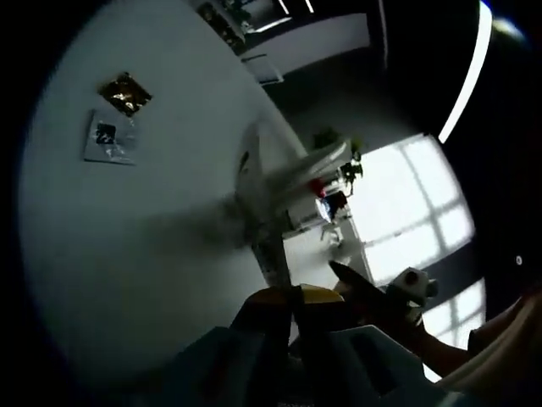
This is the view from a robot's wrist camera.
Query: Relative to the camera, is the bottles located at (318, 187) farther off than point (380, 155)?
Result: No.
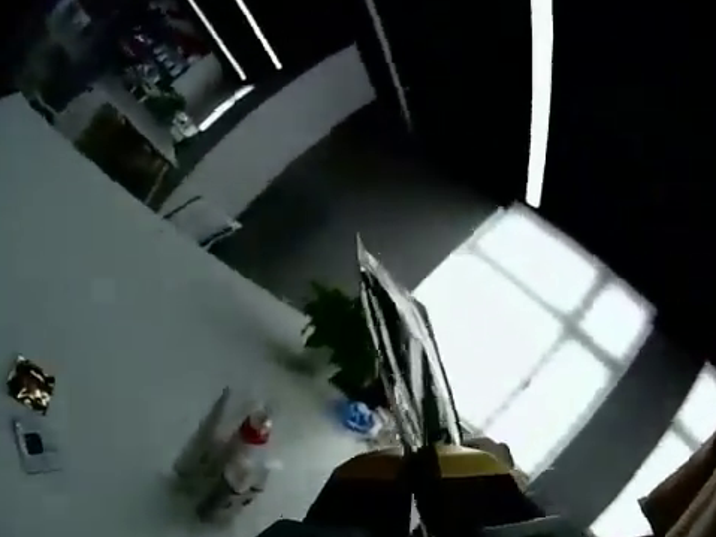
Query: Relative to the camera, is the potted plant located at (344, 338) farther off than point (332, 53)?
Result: No.
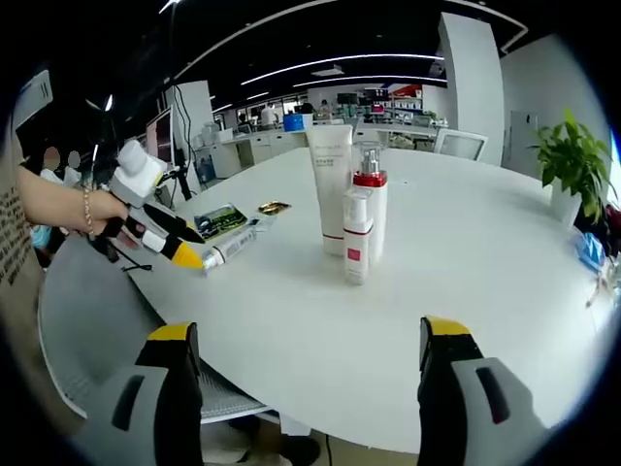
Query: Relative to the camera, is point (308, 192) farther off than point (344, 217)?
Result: Yes.
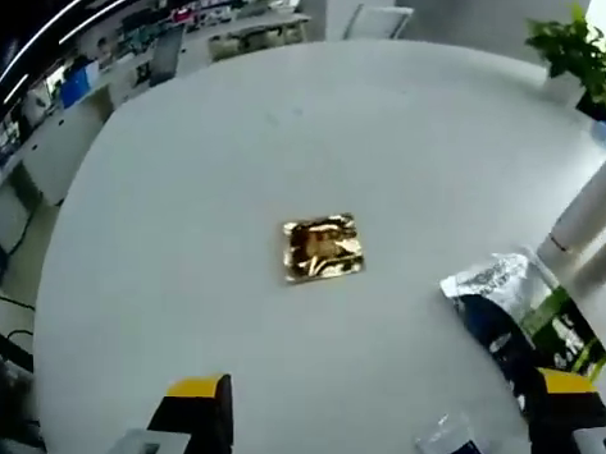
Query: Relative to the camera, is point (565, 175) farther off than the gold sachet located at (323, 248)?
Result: Yes.
